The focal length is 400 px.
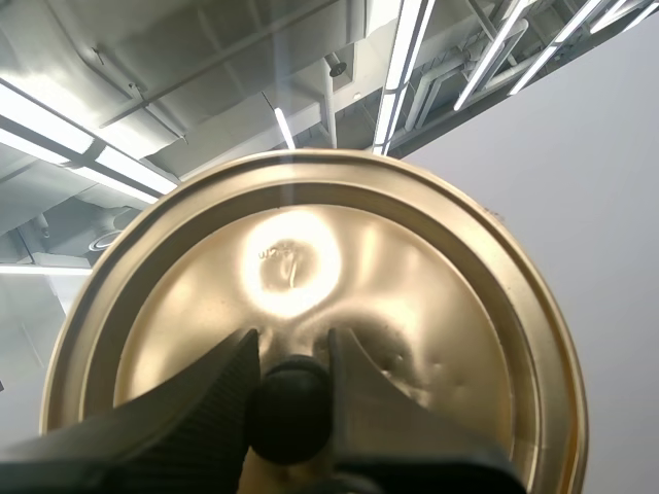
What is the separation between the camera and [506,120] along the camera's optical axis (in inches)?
21.77

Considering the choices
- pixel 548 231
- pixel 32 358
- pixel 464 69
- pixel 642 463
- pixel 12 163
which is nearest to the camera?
pixel 642 463

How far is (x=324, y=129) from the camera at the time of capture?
3.52m

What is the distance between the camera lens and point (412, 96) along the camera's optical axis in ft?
11.92

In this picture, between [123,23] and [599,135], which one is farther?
[123,23]

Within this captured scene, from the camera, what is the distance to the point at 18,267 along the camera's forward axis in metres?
2.77

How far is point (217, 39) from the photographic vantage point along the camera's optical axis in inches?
78.58

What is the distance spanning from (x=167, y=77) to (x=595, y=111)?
83.10 inches

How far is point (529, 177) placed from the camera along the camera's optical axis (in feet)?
1.72

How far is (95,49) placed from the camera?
70.73 inches

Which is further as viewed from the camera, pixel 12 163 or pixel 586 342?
pixel 12 163

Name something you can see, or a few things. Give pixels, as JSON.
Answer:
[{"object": "gold lid", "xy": [412, 298]}]

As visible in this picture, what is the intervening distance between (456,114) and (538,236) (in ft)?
12.99

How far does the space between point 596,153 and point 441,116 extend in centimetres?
388.8

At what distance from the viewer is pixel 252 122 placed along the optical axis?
302.1 cm

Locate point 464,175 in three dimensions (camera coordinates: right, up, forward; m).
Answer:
(0.174, 0.096, 0.545)

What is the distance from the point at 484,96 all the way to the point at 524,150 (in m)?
3.91

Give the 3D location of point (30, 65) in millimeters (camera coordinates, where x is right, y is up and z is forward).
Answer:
(-1356, 800, 1756)
